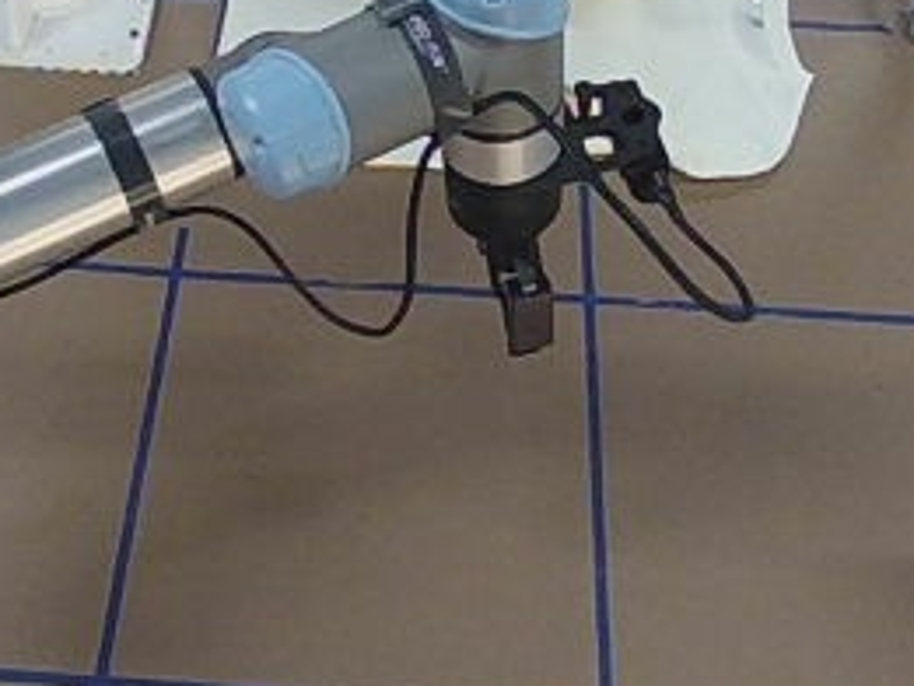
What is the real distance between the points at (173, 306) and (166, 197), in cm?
45.7
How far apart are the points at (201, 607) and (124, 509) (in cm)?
11.4
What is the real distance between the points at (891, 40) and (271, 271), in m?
0.751
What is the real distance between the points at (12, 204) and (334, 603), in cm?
46.6
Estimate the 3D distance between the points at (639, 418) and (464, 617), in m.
0.252
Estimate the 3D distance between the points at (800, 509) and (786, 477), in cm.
3.1
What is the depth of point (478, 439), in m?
1.148
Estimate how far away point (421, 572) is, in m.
1.074
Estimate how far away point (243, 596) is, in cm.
106.2
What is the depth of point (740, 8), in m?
1.469
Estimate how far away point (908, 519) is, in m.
1.107
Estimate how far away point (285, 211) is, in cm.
130.0
